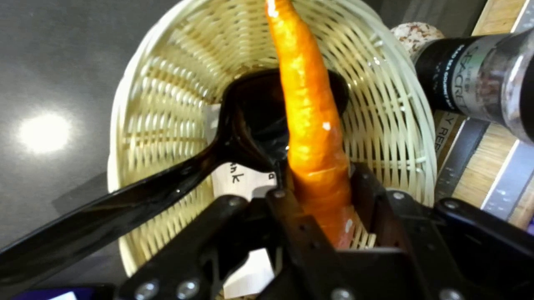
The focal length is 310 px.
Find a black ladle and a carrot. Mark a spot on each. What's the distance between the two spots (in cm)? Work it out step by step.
Black ladle: at (93, 225), depth: about 13.1 cm
Carrot: at (318, 161), depth: about 13.9 cm
Gap across the image: about 10.1 cm
Depth gap = 13.9 - 13.1 = 0.8 cm
Straight-line distance = sqrt(gap across the image^2 + depth gap^2) = sqrt(10.1^2 + 0.8^2) = 10.1 cm
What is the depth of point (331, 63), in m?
0.166
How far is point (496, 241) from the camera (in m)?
0.101
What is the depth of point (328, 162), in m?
0.140
